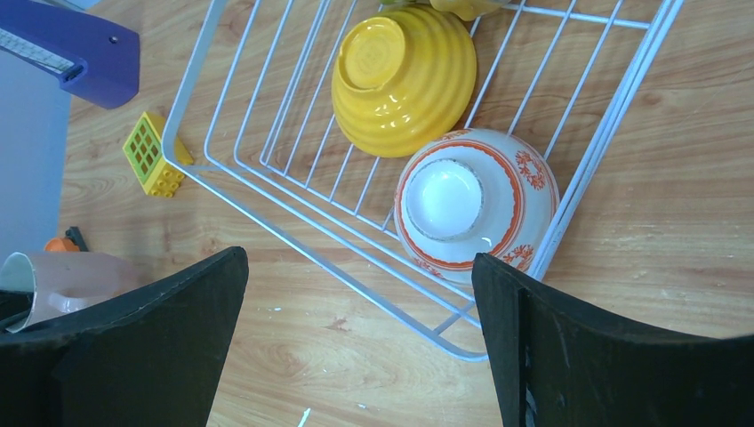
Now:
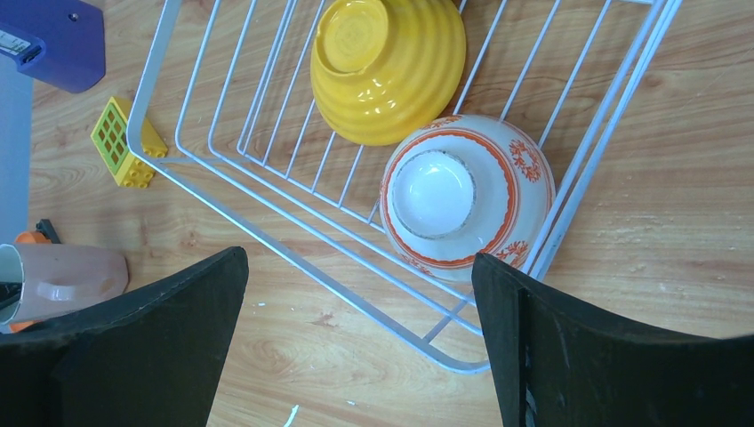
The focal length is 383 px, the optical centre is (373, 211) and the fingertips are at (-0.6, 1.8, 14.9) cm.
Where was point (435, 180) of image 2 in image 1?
[445, 186]
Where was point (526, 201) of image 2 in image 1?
[531, 207]
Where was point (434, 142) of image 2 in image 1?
[445, 152]
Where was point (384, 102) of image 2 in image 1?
[399, 117]
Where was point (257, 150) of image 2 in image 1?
[278, 162]
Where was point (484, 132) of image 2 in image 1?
[492, 144]
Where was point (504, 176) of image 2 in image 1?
[510, 183]
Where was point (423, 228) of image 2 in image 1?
[434, 230]
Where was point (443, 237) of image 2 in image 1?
[452, 239]
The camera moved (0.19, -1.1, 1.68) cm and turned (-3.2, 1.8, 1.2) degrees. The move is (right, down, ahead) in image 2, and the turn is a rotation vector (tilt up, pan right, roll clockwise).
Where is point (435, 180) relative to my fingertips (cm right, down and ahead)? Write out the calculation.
Same point in image 1: (445, 186)
Lens distortion: small
Without the rotation = (445, 186) rotated by (3.2, -1.8, -1.2) degrees = (432, 163)
Shift in y = 163 - 180 = -17 px
Pixels from centre = 163 - 211 = -48 px
Depth = (focal length * move down - pixels from centre * move ahead) / shift = (383 * (-1.1) - (-48) * 1.68) / (-17) = (-421.3 - (-80.64)) / (-17) = -340.66 / (-17) = 20.0 cm
Right of the camera = (x - centre x) * depth / focal length = (435 - 373) * 20.0 / 383 = 3.2 cm
Down from the camera = (y - centre y) * depth / focal length = (180 - 211) * 20.0 / 383 = -1.6 cm
Offset = (right, down, depth) - fingertips = (3.2, -1.6, 20.0) - (-0.6, 1.8, 14.9) = (3.8, -3.4, 5.1) cm
Between the fingers? no
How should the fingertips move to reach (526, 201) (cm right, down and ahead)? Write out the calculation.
Same point in image 1: (531, 207)
Lens distortion: small
Without the rotation = (531, 207) rotated by (3.2, -1.8, -1.2) degrees = (517, 183)
Shift in y = 183 - 201 = -18 px
Pixels from centre = 183 - 211 = -28 px
Depth = (focal length * move down - pixels from centre * move ahead) / shift = (383 * (-1.1) - (-28) * 1.68) / (-18) = (-421.3 - (-47.04)) / (-18) = -374.26 / (-18) = 20.8 cm
Right of the camera = (x - centre x) * depth / focal length = (526 - 373) * 20.8 / 383 = 8.3 cm
Down from the camera = (y - centre y) * depth / focal length = (201 - 211) * 20.8 / 383 = -0.5 cm
Offset = (right, down, depth) - fingertips = (8.3, -0.5, 20.8) - (-0.6, 1.8, 14.9) = (8.9, -2.3, 5.9) cm
Between the fingers? no
